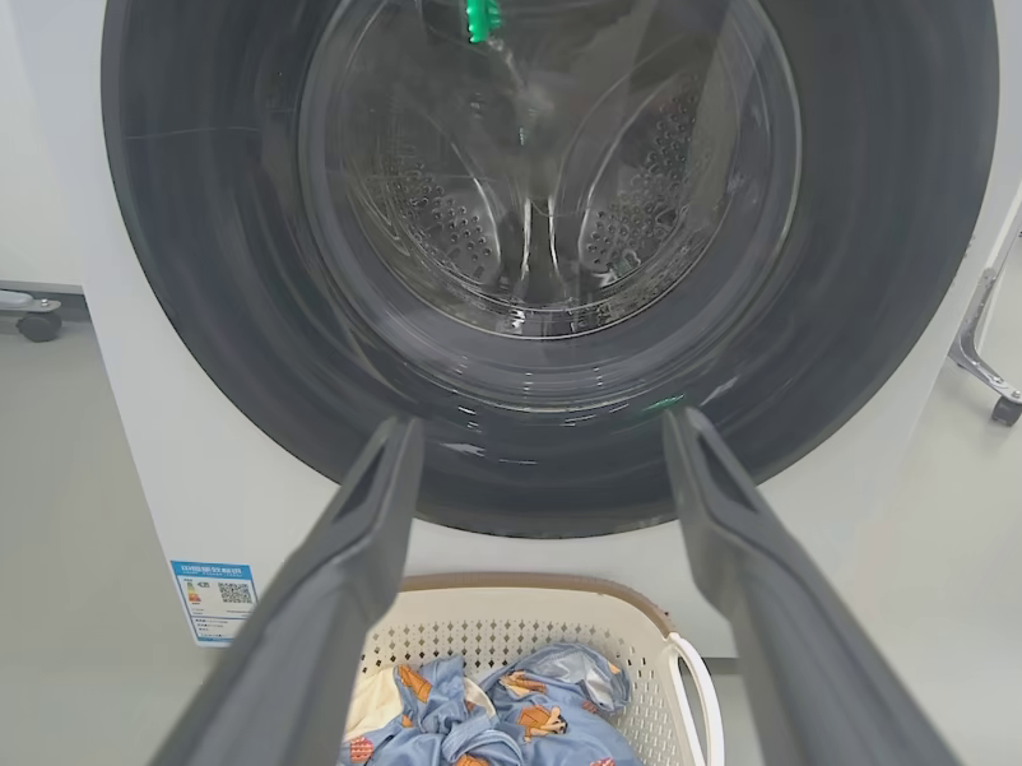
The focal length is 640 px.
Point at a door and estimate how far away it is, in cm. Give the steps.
Position in the image: (224, 252)
Opposite edges: (119, 203), (980, 203)
Apparent size = 980 - 119 = 861 px
Physical size: about 45.7 cm
Depth = focal length * physical size / apparent size = 640 * 45.7 / 861 = 34.0 cm
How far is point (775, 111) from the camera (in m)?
0.36
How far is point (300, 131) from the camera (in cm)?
37.2
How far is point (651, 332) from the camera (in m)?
0.45
